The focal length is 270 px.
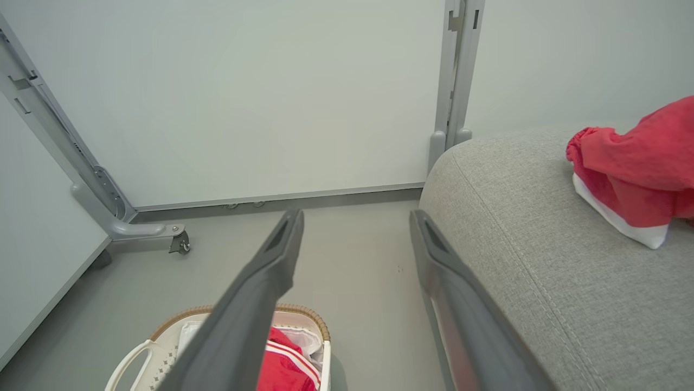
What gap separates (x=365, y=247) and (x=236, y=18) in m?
0.601

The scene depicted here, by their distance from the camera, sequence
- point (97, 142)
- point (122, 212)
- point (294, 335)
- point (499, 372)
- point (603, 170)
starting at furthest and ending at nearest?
point (122, 212)
point (97, 142)
point (294, 335)
point (603, 170)
point (499, 372)

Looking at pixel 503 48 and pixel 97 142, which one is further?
pixel 97 142

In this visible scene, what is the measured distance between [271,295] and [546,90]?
80.3 centimetres

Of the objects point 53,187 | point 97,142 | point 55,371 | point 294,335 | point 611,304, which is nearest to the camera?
point 611,304

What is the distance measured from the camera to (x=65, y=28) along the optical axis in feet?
1.766

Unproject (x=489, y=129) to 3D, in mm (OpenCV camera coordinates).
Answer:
(375, -169, 695)

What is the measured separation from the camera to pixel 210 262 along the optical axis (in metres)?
0.723

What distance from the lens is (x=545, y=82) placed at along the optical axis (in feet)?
2.045

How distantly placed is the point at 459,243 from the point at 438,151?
1.429 ft

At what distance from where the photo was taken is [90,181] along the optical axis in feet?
2.349

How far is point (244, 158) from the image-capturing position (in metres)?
0.737

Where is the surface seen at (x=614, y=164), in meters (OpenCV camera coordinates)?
(0.218, -0.024, 0.209)

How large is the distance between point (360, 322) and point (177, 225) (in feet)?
1.871

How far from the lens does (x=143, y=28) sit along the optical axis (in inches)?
21.54

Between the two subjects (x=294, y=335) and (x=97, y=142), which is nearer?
(x=294, y=335)

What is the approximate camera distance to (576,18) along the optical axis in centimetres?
54.4

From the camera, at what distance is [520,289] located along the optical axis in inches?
9.41

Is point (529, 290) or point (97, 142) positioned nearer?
point (529, 290)

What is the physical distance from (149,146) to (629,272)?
36.69 inches

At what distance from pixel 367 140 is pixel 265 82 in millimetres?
286

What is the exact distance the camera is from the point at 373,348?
50.6cm

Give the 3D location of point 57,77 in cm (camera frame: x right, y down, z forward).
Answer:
(-68.9, -27.8, 59.6)
